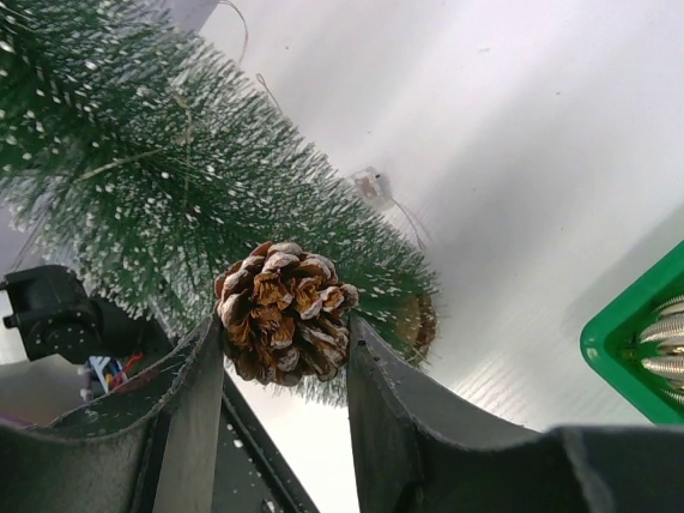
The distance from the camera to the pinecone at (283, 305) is 12.6cm.
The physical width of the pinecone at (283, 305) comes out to 3.5cm.
